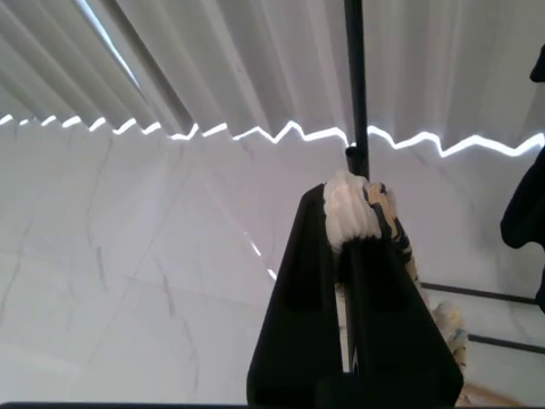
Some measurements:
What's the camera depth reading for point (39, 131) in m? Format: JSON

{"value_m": 1.99}

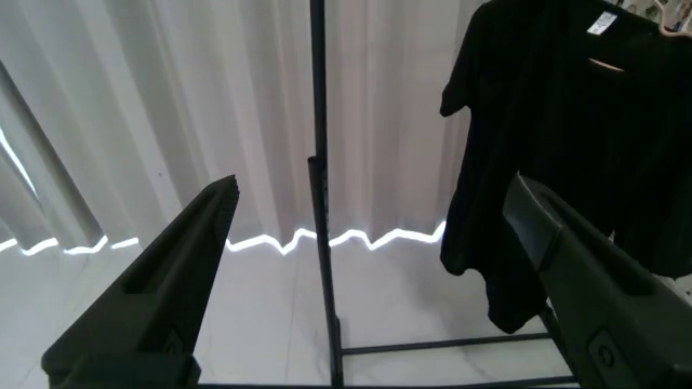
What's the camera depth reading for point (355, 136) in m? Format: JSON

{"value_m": 1.28}

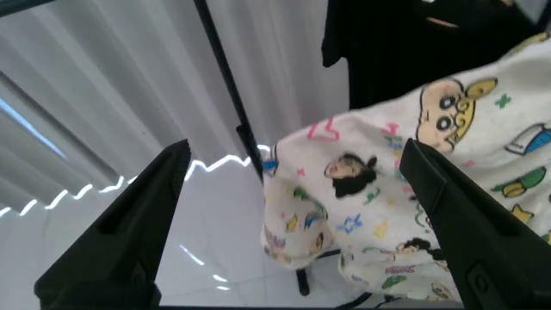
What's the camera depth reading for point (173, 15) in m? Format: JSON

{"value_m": 1.06}

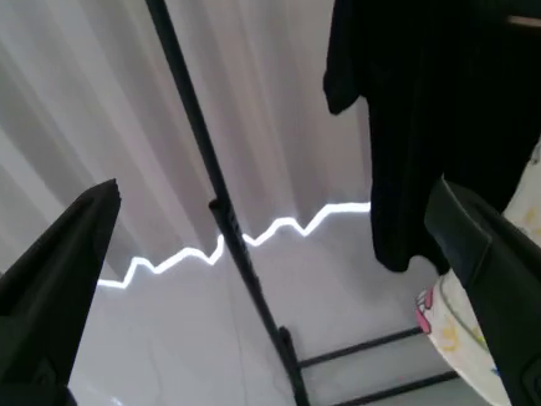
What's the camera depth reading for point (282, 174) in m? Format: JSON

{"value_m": 1.41}

